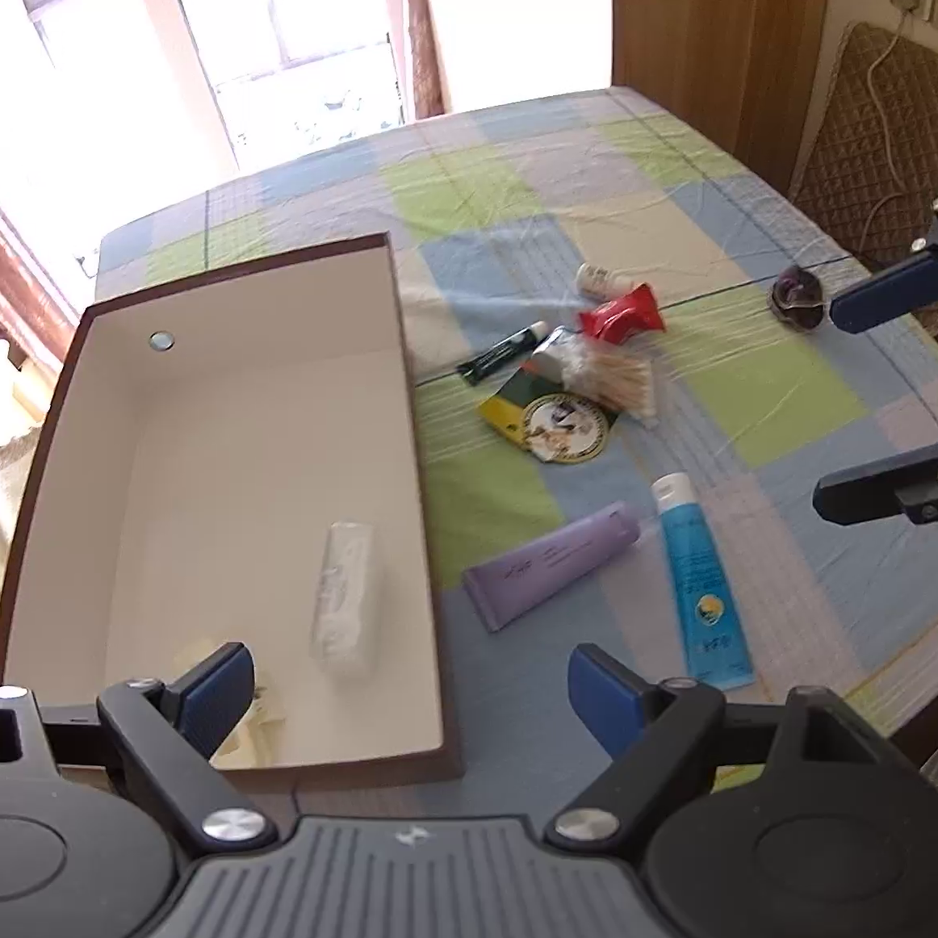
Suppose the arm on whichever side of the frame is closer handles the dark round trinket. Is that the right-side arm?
yes
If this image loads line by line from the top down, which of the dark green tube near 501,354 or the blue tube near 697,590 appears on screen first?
the dark green tube
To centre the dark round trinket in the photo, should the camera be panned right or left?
right
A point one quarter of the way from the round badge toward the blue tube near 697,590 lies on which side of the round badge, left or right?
right
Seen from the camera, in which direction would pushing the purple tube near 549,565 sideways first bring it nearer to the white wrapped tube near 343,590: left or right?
left
